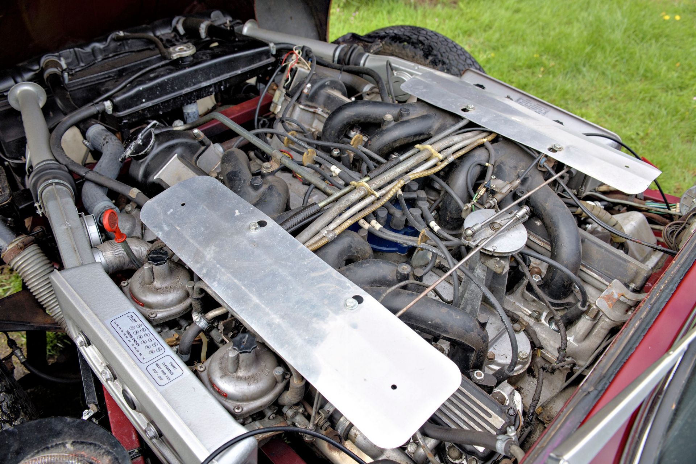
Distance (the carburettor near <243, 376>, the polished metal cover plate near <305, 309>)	11.3 cm
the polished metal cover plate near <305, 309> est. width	11.7 cm
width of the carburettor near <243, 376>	10.0 cm
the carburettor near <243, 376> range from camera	90.4 cm
